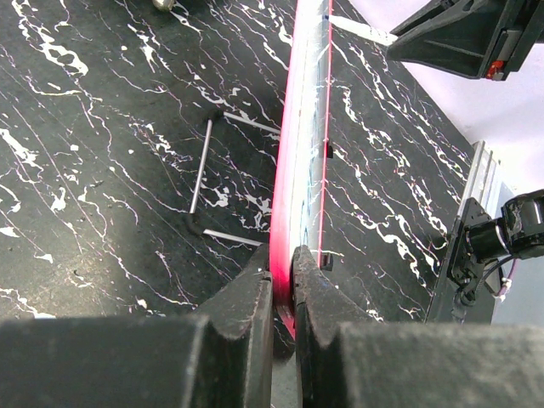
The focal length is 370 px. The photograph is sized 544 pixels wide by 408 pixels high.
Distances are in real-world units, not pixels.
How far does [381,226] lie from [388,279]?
7.5cm

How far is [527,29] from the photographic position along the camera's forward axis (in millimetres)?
246

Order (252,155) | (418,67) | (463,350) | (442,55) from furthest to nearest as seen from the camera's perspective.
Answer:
(418,67) > (252,155) > (442,55) > (463,350)

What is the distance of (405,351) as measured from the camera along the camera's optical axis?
3.1cm

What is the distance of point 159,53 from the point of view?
1.393 ft

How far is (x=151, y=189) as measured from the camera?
1.184 feet

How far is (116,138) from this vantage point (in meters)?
0.361

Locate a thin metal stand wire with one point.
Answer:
(198,182)

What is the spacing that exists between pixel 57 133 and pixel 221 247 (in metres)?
0.182

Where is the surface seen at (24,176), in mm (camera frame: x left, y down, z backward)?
(204, -23, -309)

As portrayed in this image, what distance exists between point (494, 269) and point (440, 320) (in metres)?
0.166

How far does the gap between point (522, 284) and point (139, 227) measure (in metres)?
0.697

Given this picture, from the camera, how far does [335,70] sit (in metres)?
0.592

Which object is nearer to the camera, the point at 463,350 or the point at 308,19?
the point at 463,350

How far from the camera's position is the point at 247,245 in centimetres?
39.4

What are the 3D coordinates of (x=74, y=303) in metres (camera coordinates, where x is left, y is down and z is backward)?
(0.156, 0.078, -0.295)

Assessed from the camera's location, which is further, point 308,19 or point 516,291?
point 516,291

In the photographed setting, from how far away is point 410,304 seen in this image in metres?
0.490
